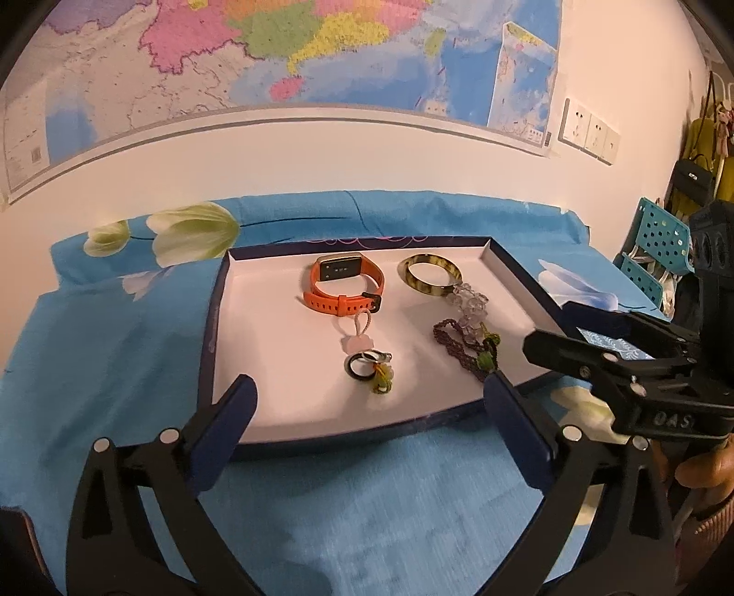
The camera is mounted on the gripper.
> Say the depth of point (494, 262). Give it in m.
Roughly 0.314 m.
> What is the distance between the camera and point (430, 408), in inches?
7.0 in.
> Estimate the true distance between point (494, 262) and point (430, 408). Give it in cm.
My estimate is 21.0 cm.
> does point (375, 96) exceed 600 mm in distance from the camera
no
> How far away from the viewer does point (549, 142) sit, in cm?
Maybe 36.9 cm.
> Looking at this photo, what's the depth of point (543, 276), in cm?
32.5 cm from the camera.
